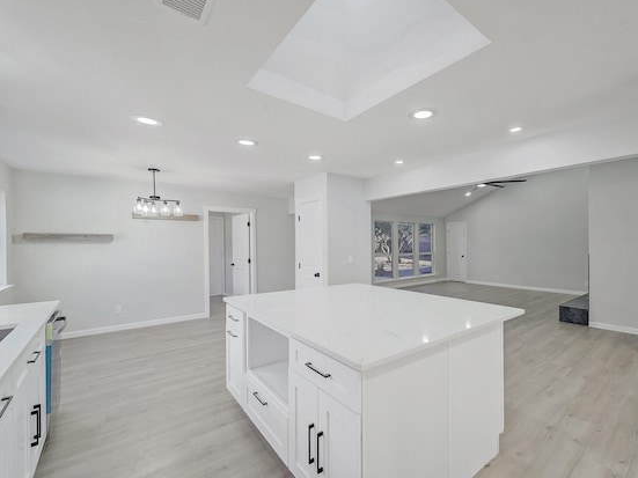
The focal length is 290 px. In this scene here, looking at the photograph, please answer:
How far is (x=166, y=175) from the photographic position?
4.33 m

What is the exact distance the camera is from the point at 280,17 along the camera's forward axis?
1.28 m

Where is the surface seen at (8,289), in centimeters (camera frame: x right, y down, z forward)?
(-356, 59, 356)

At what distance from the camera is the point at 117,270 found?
4.63m

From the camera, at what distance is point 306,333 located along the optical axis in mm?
1389

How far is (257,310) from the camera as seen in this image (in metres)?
1.91

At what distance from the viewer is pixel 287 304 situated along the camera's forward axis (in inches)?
80.9

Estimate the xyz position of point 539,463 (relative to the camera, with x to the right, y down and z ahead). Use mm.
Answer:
(1308, 1332, 1649)

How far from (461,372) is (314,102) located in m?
1.94

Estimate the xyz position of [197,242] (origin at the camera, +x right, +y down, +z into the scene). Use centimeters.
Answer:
(-212, 7, 528)

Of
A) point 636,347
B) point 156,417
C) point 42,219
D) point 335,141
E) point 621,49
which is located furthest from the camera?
point 42,219

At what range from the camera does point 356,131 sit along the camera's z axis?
2571mm

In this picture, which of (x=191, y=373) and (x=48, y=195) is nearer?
(x=191, y=373)

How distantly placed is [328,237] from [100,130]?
2.67 m

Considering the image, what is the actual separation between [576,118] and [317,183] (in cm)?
290

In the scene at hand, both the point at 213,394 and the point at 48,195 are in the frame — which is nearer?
the point at 213,394

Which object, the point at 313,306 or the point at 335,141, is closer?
the point at 313,306

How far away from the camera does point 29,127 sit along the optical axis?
8.53ft

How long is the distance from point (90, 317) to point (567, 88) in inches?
233

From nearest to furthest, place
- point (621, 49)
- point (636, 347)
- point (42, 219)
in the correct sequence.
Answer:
point (621, 49), point (636, 347), point (42, 219)

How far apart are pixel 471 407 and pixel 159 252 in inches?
193

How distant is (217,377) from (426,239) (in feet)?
26.1

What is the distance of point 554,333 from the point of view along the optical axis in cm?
393
